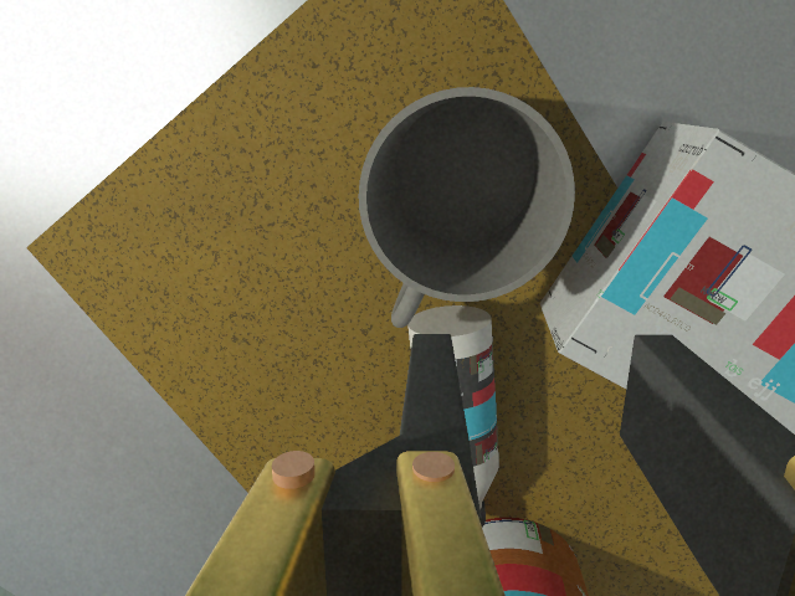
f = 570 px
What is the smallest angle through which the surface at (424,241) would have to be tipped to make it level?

88 degrees.

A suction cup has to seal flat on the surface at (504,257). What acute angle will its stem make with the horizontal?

1 degree.

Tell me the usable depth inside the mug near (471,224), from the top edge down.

97 mm.

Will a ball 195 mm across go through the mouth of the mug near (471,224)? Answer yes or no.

No.

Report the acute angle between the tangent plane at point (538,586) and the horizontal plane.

87 degrees.

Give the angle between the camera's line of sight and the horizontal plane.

69 degrees.

